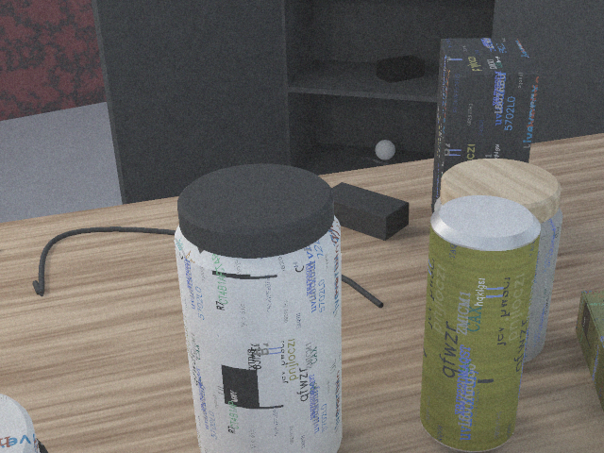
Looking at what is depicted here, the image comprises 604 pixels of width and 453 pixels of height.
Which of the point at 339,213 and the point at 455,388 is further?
the point at 339,213

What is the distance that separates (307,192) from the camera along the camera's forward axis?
36.8 cm

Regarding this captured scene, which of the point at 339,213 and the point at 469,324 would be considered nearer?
the point at 469,324

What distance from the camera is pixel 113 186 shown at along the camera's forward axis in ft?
7.751

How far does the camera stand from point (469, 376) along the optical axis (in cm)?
40.0

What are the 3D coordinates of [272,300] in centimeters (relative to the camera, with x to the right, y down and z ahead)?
(-1.3, 3.3, 35.0)

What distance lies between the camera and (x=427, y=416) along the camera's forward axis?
0.432 m

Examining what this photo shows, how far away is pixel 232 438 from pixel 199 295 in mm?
82

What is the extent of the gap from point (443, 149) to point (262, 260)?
0.274 metres

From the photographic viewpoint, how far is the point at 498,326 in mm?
385

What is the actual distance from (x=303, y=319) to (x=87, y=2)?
2.767 metres

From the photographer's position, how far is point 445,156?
56.7 centimetres

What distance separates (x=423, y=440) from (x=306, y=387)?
0.097 metres

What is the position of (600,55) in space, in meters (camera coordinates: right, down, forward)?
(0.466, -0.267, 1.227)

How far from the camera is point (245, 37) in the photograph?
1320mm

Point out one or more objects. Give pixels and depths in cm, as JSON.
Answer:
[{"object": "box", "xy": [369, 211], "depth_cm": 63.7}, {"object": "can", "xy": [477, 320], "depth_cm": 38.3}]

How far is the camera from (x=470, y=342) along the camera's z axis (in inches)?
15.36

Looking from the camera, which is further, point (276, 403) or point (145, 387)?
point (145, 387)
